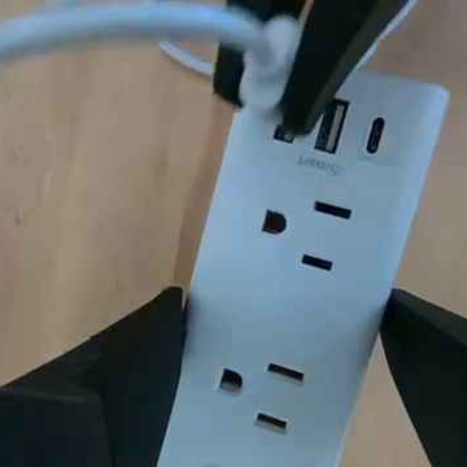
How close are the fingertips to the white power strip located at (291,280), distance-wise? Estimated at 0.017 m.
